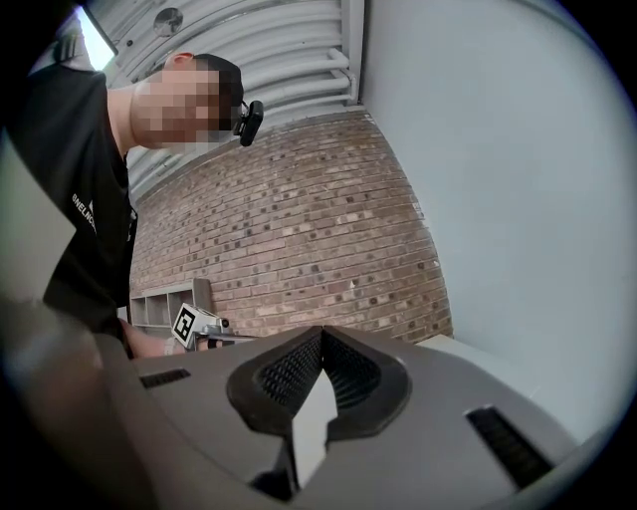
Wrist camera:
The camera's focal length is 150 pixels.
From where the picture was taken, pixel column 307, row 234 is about 82.1 cm away.
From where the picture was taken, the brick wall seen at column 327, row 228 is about 81.8 cm away.
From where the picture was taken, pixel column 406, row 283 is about 72.7 cm away.
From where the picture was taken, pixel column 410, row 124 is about 62.3 cm away.
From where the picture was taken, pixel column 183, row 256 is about 87.5 cm away.
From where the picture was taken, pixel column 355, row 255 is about 77.7 cm away.
